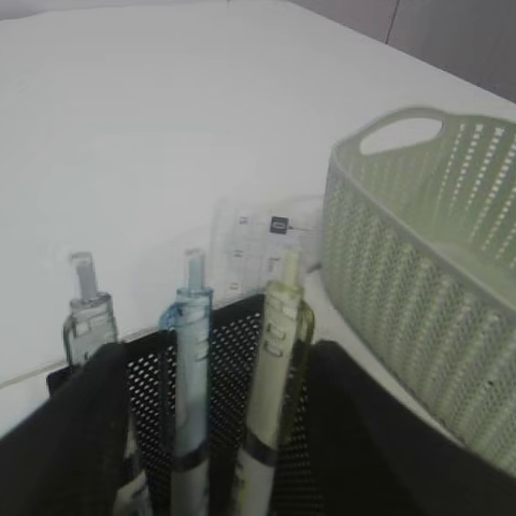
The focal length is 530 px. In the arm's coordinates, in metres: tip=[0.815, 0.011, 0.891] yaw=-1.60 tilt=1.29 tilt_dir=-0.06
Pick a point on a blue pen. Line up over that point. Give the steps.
Blue pen: at (191, 354)
Going straight down, the gripper lands at: (196, 503)
Error right in the picture ≈ -0.006 m
Error up in the picture ≈ 0.025 m
Picture right, in the arm's axes = (cos(yaw), sin(yaw)) = (cos(-1.60), sin(-1.60)) = (-0.029, -1.000)
Picture up, in the arm's axes = (-sin(yaw), cos(yaw)) = (1.000, -0.029)
Move = error right * picture right + error up * picture up = -0.006 * (-0.029, -1.000) + 0.025 * (1.000, -0.029) = (0.025, 0.005) m
Target = tip + move = (0.815, 0.011) + (0.025, 0.005) = (0.840, 0.016) m
Length of the move = sqrt(0.025^2 + 0.005^2) = 0.025 m
Already lined up (within 0.02 m)? 0.025 >= 0.02, so no
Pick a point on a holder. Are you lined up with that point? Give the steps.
Holder: at (235, 343)
Going straight down, the gripper lands at: (196, 503)
Error right in the picture ≈ 0.009 m
Error up in the picture ≈ 0.037 m
Picture right, in the arm's axes = (cos(yaw), sin(yaw)) = (cos(-1.60), sin(-1.60)) = (-0.029, -1.000)
Picture up, in the arm's axes = (-sin(yaw), cos(yaw)) = (1.000, -0.029)
Move = error right * picture right + error up * picture up = 0.009 * (-0.029, -1.000) + 0.037 * (1.000, -0.029) = (0.037, -0.010) m
Target = tip + move = (0.815, 0.011) + (0.037, -0.010) = (0.852, 0.001) m
Length of the move = sqrt(0.037^2 + (-0.010)^2) = 0.038 m
Lined up (within 0.02 m)? 0.038 >= 0.02, so no
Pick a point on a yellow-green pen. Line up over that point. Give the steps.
Yellow-green pen: at (282, 334)
Going straight down, the gripper lands at: (196, 503)
Error right in the picture ≈ 0.019 m
Error up in the picture ≈ 0.026 m
Picture right, in the arm's axes = (cos(yaw), sin(yaw)) = (cos(-1.60), sin(-1.60)) = (-0.029, -1.000)
Picture up, in the arm's axes = (-sin(yaw), cos(yaw)) = (1.000, -0.029)
Move = error right * picture right + error up * picture up = 0.019 * (-0.029, -1.000) + 0.026 * (1.000, -0.029) = (0.025, -0.020) m
Target = tip + move = (0.815, 0.011) + (0.025, -0.020) = (0.840, -0.009) m
Length of the move = sqrt(0.025^2 + (-0.020)^2) = 0.032 m
Already lined up (within 0.02 m)? 0.032 >= 0.02, so no
